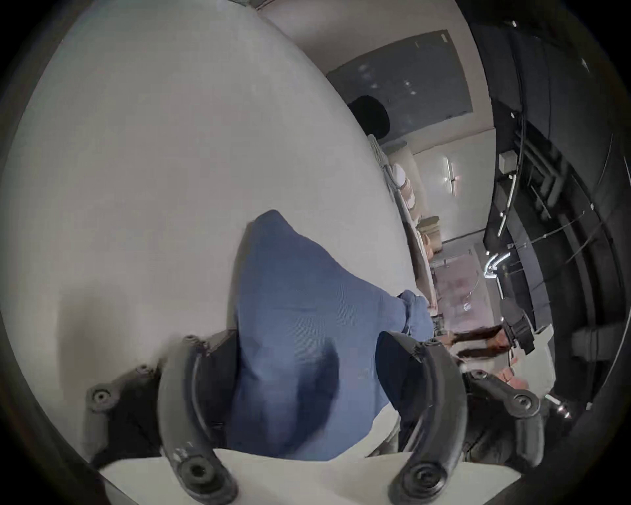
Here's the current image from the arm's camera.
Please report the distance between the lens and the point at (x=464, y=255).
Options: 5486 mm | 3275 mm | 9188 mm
5486 mm

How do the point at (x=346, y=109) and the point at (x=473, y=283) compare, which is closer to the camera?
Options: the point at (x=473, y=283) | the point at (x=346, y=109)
the point at (x=346, y=109)

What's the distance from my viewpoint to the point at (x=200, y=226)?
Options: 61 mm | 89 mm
89 mm

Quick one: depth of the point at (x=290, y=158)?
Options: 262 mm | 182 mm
182 mm

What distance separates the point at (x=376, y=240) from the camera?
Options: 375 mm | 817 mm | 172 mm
375 mm

